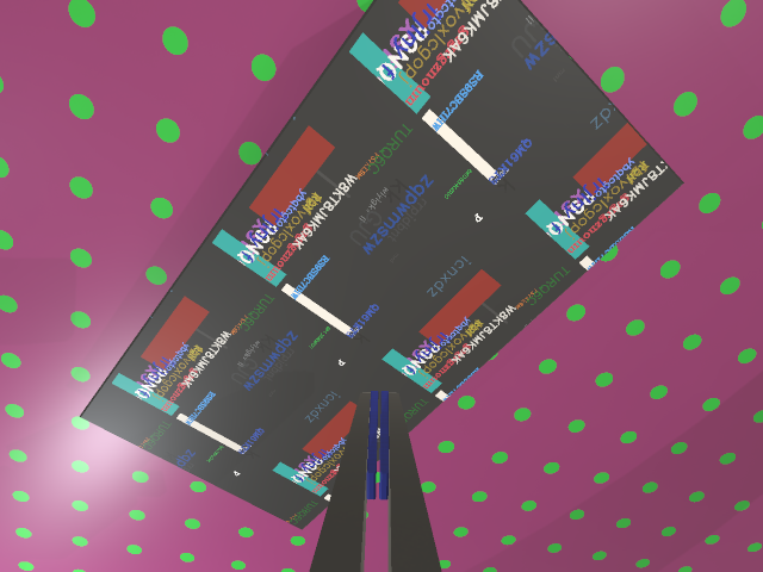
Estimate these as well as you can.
Distance of the box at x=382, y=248 from the lens? Reply in plain English.
Answer:
Depth: 15.5 cm.
What horizontal-and-vertical displacement aligns the gripper with the box? Reply in plain English.
Answer:
I'd say 0.0 cm to the right and 3.2 cm up.
my fingertips and pixel x=379, y=278, less than 7 cm apart? (Y/N)
Answer:
Y
Robot, how far forward along the gripper's axis is pixel x=156, y=535 from your fingertips? Reply in plain English.
Answer:
12.5 cm forward.
